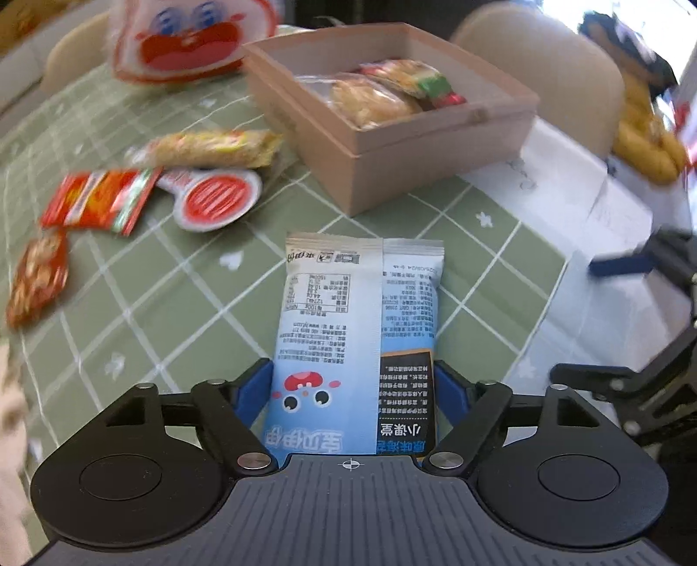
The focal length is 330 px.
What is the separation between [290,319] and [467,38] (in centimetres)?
70.5

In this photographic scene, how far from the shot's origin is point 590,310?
0.191m

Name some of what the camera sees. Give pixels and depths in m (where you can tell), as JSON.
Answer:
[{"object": "round red-lidded cup", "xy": [214, 200], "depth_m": 0.199}, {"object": "red sachet", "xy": [100, 200], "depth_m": 0.201}, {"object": "pink open box", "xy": [392, 113]}, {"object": "rabbit-face bag", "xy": [187, 39], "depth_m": 0.251}, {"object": "yellow packet", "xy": [214, 147], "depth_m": 0.204}, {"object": "orange packet", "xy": [37, 278]}]

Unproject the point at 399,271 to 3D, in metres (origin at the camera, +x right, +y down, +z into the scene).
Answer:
(0.024, -0.008, 0.158)

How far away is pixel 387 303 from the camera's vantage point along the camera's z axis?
0.148 metres

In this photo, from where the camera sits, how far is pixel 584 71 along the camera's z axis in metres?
0.389

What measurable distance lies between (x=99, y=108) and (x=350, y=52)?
350 mm

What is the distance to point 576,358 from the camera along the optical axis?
173 mm

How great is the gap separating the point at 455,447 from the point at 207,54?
0.418 metres

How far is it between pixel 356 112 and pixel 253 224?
0.393 feet

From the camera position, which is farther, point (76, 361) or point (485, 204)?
point (485, 204)

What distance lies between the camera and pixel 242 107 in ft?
0.916

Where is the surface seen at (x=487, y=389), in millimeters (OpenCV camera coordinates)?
(42, 31, 89)

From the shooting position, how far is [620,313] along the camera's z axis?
7.53 inches

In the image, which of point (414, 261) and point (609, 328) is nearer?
point (414, 261)

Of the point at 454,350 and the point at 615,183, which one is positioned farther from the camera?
the point at 615,183

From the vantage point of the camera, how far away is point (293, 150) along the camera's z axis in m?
0.243

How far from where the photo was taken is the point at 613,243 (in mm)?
226
